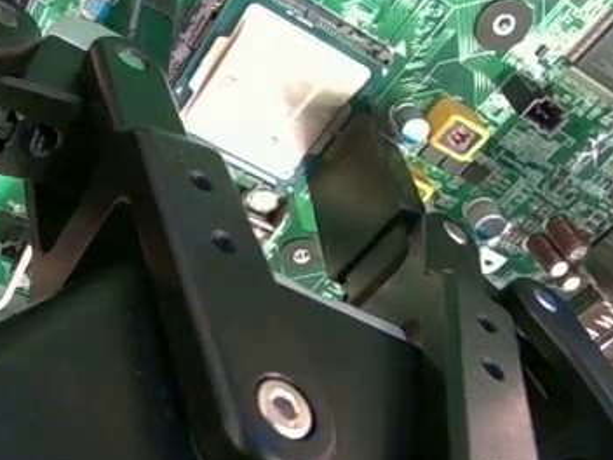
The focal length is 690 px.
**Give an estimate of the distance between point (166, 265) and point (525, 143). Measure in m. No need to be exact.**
0.12

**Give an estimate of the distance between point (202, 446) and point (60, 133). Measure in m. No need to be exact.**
0.06

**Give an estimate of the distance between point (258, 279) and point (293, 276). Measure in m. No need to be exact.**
0.11

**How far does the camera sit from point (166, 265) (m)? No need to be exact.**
0.08

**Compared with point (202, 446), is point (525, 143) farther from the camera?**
Yes

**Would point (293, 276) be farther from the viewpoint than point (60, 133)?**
Yes

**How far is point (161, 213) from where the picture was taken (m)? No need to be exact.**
0.08

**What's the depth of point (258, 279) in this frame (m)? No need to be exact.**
0.08

